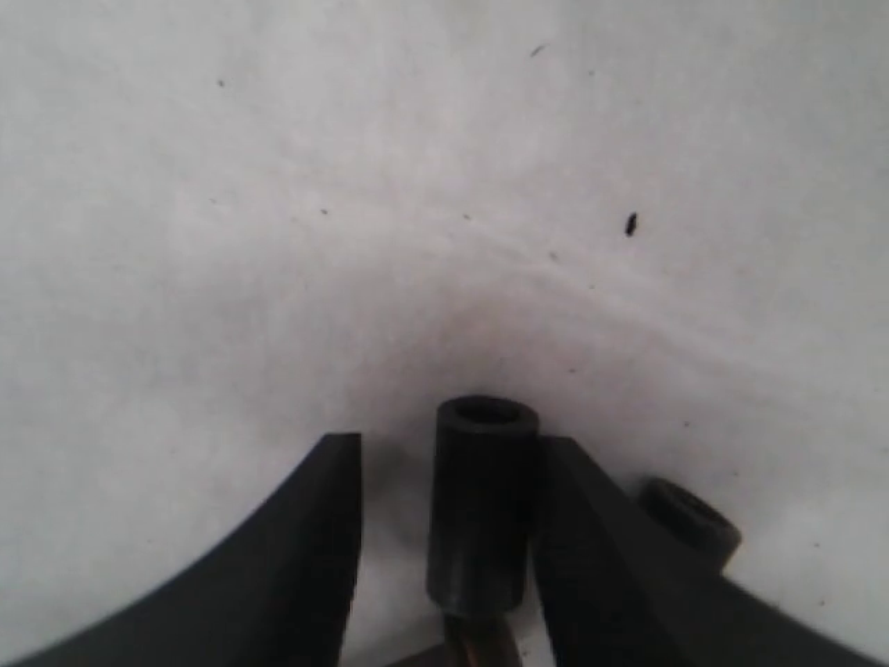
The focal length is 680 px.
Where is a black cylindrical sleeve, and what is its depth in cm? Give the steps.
Position in the image: (482, 506)
Endpoints: (476, 618), (491, 397)
Size in pixels = sqrt((491 - 476)^2 + (618 - 397)^2) = 222 px
Real size ≈ 3.7 cm
Depth = focal length * real size / size in pixels = 680 * 3.7 / 222 = 11.3 cm
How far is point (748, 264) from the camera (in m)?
0.14
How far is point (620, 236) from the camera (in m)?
0.13
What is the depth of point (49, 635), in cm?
12.7
